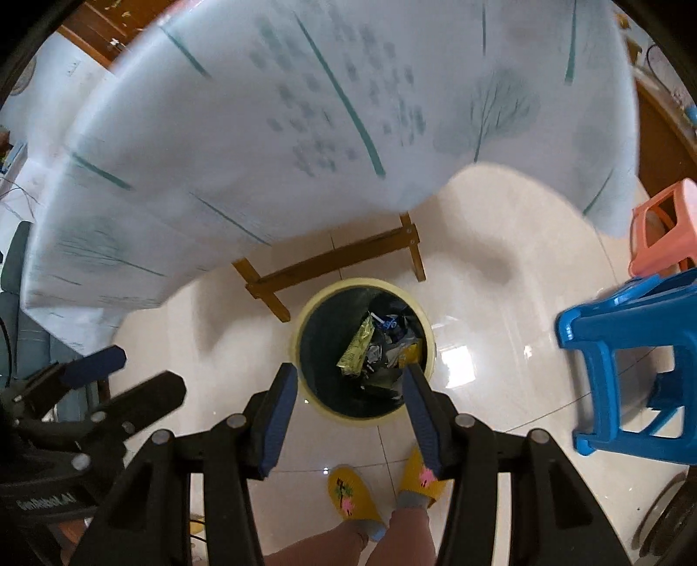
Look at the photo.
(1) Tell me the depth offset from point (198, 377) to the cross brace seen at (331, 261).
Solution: -0.245 m
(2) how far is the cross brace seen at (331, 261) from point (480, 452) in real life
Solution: 0.524 m
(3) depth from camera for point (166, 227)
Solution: 0.157 m
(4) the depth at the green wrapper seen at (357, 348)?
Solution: 0.540 m
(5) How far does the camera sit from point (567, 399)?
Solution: 0.468 m
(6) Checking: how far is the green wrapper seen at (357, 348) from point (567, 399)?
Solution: 0.555 m
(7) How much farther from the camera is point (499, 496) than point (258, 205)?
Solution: 0.287 m
